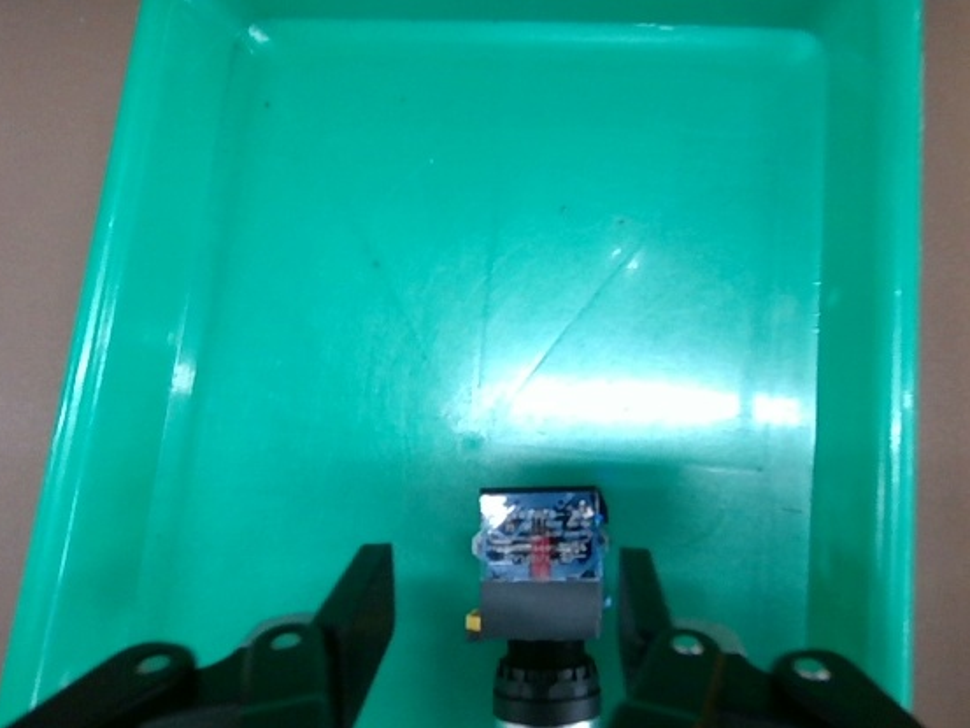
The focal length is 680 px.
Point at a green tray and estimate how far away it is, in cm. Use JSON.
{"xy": [514, 178], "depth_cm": 23.1}
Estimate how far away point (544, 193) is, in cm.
22.9
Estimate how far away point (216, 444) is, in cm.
22.6
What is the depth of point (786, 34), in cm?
23.0
